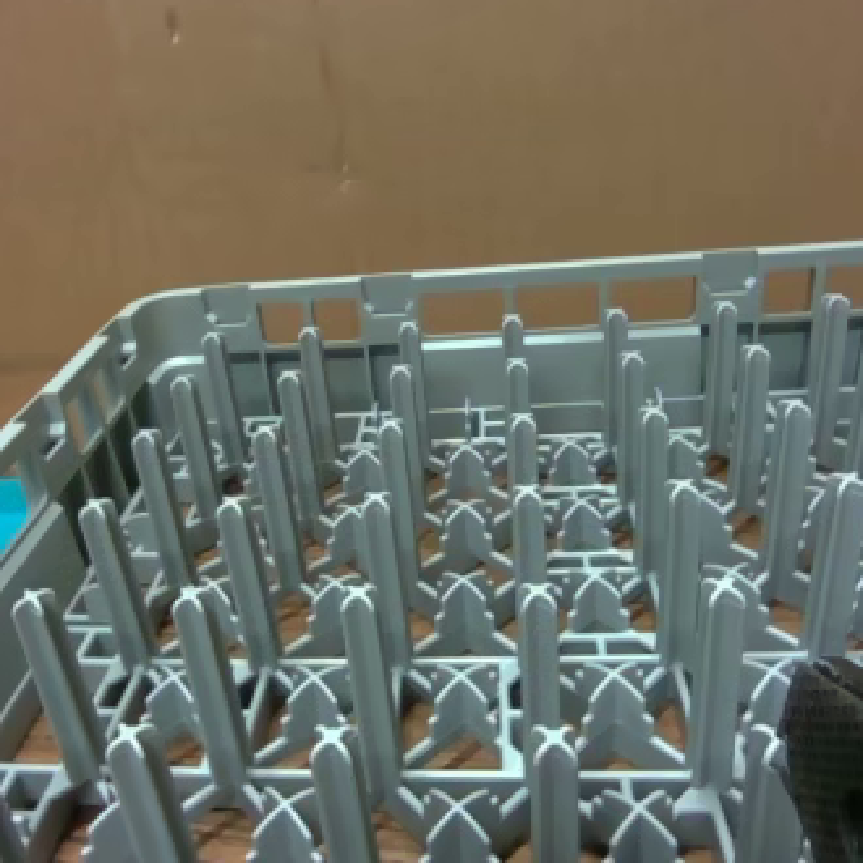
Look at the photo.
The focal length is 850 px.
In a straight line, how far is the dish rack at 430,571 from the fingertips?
11.3 inches
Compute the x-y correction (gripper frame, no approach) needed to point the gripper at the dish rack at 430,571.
0.7 inches right, 6.3 inches down
